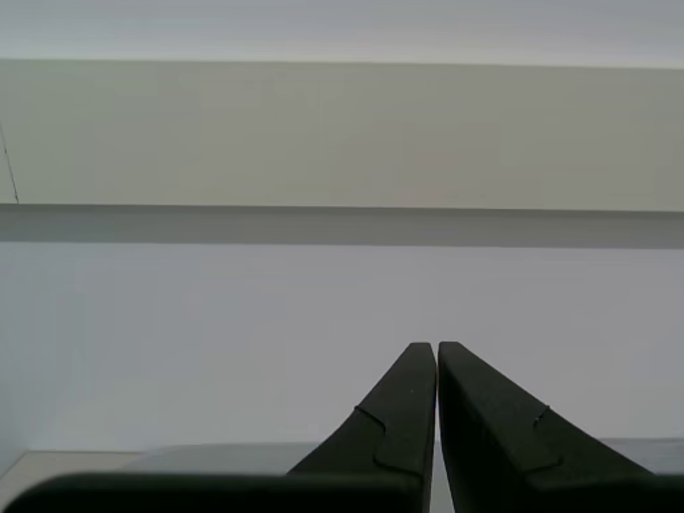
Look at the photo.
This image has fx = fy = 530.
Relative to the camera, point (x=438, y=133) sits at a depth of 41.6 cm.
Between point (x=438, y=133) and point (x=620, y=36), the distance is 16.5 cm.
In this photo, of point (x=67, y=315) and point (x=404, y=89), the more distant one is point (x=67, y=315).
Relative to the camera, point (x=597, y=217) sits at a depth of 46.5 cm.
